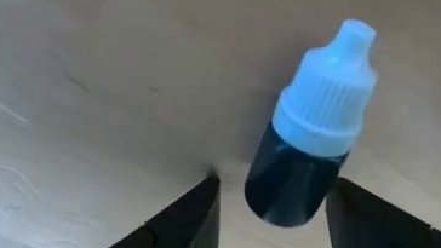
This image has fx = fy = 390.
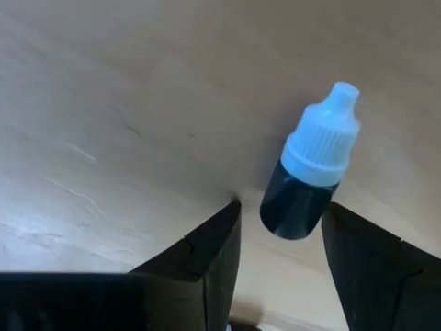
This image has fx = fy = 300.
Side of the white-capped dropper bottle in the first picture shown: right.
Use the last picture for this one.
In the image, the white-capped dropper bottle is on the right.
